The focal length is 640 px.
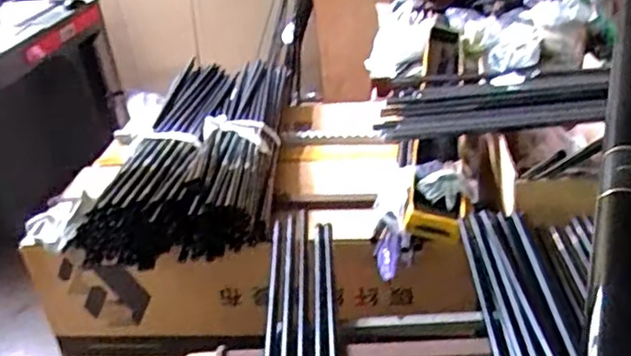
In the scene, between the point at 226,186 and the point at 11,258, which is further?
the point at 11,258

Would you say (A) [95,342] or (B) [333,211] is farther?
(A) [95,342]

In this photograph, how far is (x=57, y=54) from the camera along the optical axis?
2272 mm

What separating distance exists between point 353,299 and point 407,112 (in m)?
0.515

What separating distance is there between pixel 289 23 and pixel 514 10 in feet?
3.389

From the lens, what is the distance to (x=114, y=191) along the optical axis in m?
1.561

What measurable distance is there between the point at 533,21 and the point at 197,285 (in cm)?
146.6

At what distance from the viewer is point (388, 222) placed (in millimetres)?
1479

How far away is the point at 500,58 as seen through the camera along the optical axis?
6.938 ft

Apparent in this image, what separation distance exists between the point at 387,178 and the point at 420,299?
319 millimetres

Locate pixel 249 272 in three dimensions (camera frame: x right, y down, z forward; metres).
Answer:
(-0.162, 0.233, 1.570)

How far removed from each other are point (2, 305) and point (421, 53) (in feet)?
5.163

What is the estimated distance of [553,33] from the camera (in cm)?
205.5

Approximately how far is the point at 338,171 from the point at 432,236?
0.430 m

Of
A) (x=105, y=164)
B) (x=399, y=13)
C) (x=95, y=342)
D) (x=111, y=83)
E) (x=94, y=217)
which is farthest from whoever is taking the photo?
(x=111, y=83)

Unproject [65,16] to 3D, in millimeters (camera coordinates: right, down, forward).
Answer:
(-901, -581, 2321)

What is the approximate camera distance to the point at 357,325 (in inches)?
46.17

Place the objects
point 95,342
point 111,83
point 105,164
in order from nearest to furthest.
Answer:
1. point 95,342
2. point 105,164
3. point 111,83

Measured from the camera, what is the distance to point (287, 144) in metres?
1.935

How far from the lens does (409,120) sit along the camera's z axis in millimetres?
1662

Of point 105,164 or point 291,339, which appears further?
point 105,164

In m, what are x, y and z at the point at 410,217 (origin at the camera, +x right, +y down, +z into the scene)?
(0.220, 0.091, 1.471)

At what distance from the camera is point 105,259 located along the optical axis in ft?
5.027
